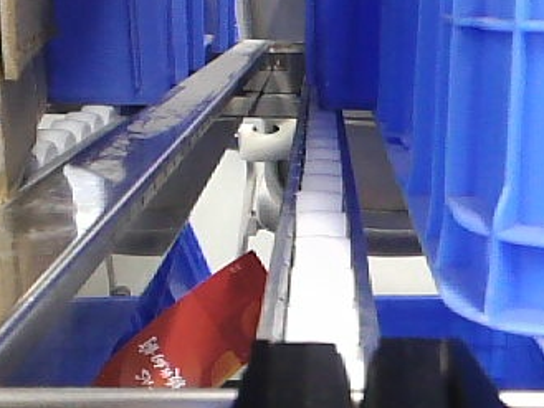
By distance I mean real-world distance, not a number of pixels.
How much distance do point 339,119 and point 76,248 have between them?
349 millimetres

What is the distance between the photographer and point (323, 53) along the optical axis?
635 mm

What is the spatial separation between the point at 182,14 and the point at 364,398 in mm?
585

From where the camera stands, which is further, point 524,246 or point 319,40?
point 319,40

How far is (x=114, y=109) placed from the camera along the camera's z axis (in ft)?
1.959

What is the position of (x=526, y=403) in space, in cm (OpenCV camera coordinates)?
(5.4, 4.2, 17.1)

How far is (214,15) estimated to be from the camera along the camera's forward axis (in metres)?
0.800

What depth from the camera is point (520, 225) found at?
0.224m

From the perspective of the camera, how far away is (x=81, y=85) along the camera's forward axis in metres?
0.595

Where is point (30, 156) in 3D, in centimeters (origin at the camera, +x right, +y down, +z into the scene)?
(-10.9, -2.2, 38.6)

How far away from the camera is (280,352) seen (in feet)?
0.349

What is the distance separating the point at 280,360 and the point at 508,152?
134 millimetres

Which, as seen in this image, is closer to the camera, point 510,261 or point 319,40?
point 510,261

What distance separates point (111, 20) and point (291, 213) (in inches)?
11.37

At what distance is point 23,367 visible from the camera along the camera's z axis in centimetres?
22.4

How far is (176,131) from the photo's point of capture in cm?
47.8

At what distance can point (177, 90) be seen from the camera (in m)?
0.603

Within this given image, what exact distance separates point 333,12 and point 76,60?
191mm

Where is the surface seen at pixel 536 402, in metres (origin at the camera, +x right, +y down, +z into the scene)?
(0.056, 0.042, 0.173)

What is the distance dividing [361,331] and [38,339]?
0.091m
